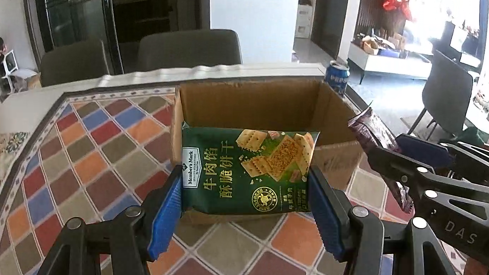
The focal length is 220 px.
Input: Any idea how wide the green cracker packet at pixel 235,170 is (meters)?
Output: 0.05
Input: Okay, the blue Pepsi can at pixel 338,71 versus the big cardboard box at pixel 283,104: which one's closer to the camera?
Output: big cardboard box
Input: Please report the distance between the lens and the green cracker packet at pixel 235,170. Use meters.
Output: 0.11
